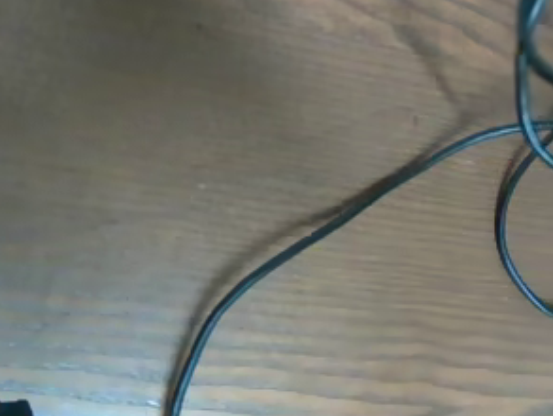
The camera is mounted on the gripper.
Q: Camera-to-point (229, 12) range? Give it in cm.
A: It's roughly 28.0 cm from the lens.
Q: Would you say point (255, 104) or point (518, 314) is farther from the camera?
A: point (518, 314)
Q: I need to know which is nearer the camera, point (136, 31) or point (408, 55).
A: Point (136, 31) is closer.
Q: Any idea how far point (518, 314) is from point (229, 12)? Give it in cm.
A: Somewhere around 21.6 cm.
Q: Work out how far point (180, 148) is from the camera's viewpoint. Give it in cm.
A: Roughly 26.6 cm from the viewpoint.
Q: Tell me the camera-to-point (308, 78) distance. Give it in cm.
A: Point (308, 78) sits about 29.1 cm away.
